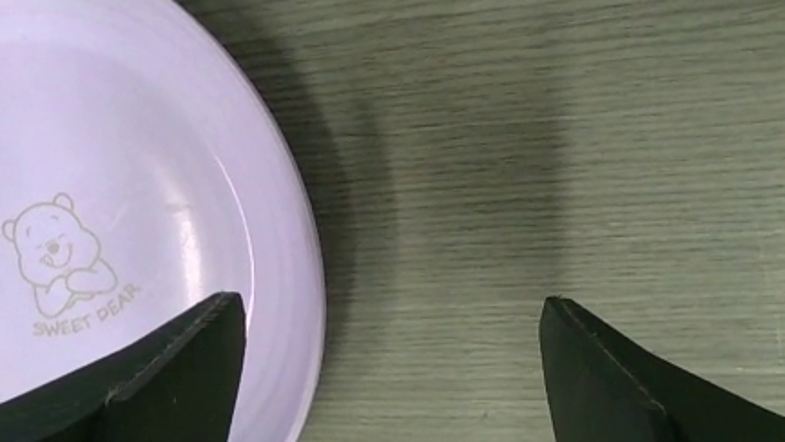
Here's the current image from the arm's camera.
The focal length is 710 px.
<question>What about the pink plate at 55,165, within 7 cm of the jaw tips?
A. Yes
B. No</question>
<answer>B. No</answer>
